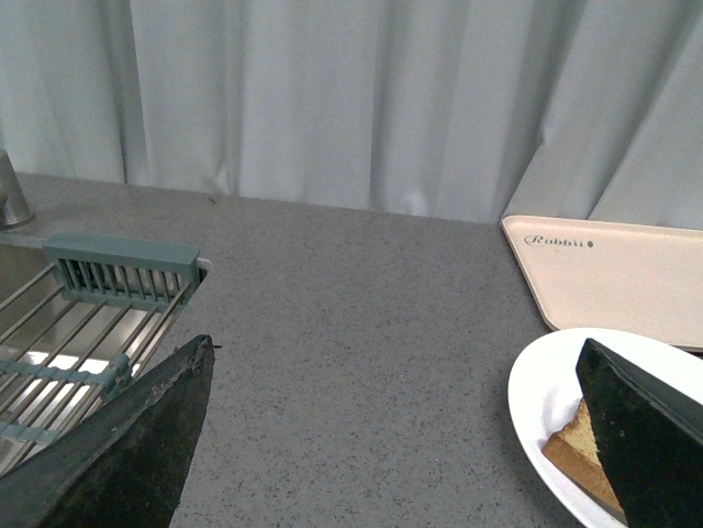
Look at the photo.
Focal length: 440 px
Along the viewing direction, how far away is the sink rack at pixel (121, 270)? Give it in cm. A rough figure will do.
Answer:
Approx. 56 cm
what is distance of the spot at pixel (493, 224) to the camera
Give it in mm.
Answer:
Approx. 677 mm
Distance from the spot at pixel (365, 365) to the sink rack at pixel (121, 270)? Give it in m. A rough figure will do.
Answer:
Approx. 0.35 m
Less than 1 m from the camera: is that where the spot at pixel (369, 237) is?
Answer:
Yes
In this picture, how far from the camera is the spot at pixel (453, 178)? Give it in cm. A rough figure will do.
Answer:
Approx. 64 cm
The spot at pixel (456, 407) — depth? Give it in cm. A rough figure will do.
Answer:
Approx. 38 cm
